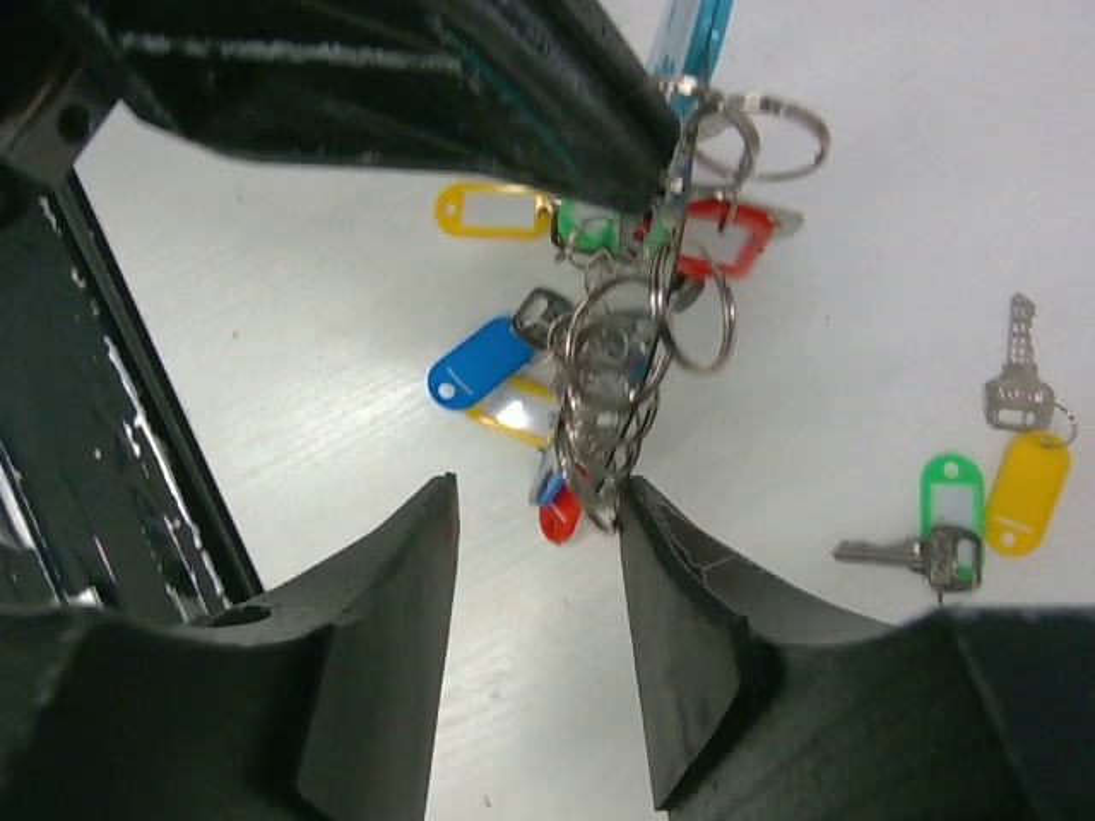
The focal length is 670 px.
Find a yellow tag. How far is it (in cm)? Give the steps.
Location: (1035, 466)
Edge pixels: (1002, 554), (1048, 434)
Size in pixels = sqrt((1048 - 1002)^2 + (554 - 434)^2) = 129 px
Actual size: about 4.8 cm
Distance = focal length * actual size / size in pixels = 670 * 4.8 / 129 = 24.9 cm
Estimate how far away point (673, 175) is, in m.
0.104
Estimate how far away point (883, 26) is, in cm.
26.8
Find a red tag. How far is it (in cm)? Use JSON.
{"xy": [560, 517], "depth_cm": 24.8}
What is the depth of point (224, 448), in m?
0.269
